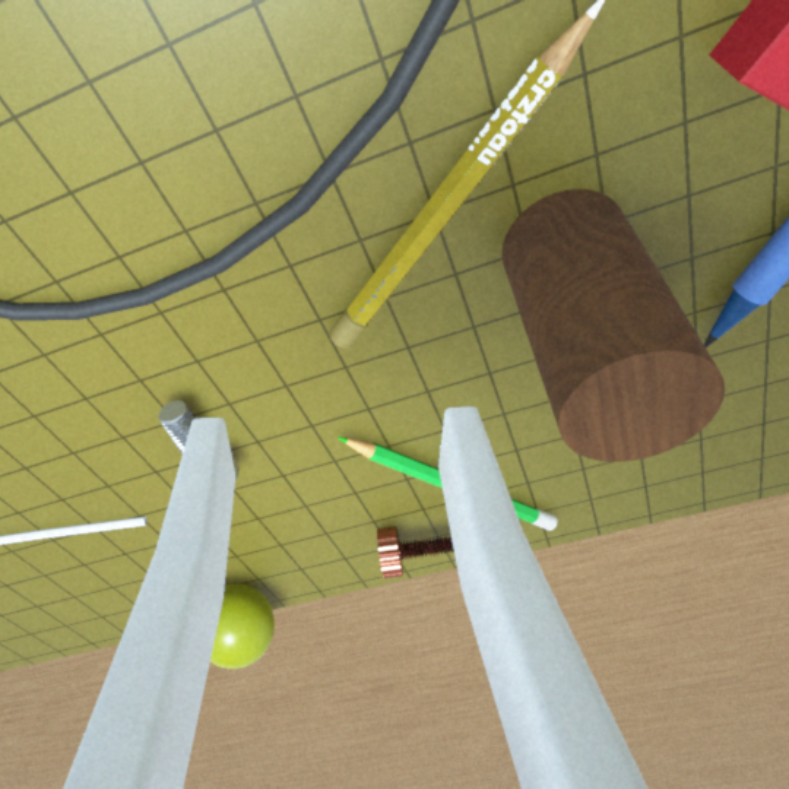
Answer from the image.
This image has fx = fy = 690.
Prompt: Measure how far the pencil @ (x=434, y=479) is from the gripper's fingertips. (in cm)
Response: 20.4

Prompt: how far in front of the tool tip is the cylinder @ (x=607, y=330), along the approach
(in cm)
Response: 5.9

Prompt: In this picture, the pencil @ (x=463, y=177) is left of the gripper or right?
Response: right

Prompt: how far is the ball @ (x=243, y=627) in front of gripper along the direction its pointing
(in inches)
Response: 3.9

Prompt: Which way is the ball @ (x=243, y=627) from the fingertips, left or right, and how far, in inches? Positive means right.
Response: -1.7

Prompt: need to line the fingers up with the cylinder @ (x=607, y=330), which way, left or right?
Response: right

